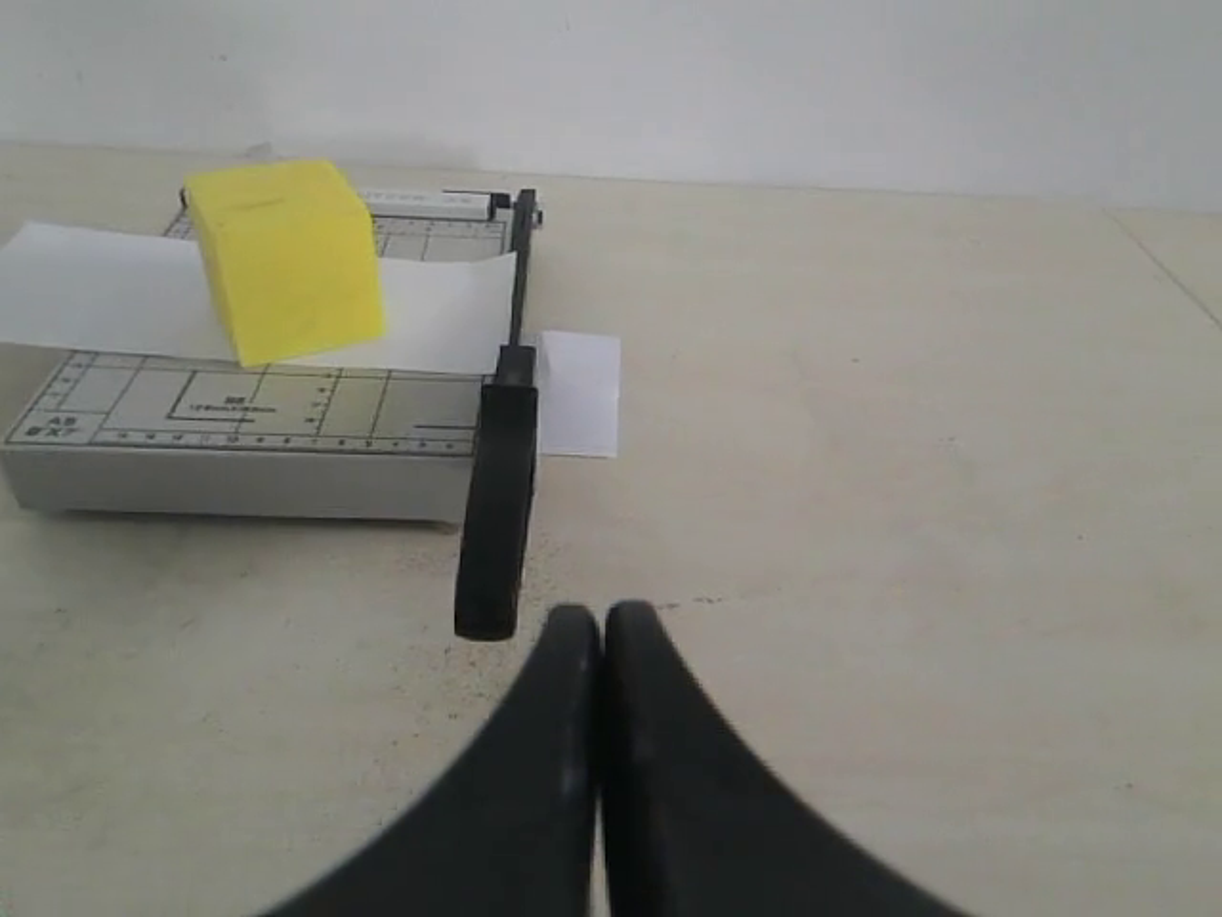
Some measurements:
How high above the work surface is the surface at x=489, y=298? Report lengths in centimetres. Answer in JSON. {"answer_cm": 3.8}
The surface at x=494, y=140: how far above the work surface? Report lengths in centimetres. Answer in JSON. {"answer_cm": 2.3}
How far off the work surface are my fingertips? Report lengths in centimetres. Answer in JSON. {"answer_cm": 17.1}
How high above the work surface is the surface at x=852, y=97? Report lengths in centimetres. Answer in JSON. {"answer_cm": 6.6}
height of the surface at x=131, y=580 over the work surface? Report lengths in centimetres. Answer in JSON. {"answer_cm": 0.0}
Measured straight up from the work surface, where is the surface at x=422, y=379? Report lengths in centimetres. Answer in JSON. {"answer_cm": 3.8}
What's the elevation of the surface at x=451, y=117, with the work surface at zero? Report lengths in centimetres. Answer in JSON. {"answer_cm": 3.8}
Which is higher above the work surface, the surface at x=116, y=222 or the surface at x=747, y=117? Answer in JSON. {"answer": "surface at x=747, y=117"}
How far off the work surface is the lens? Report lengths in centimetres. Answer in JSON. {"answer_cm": 26.9}
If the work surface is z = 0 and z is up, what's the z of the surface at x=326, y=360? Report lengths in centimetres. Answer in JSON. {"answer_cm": 3.8}
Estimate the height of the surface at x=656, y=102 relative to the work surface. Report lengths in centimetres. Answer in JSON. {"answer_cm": 5.6}
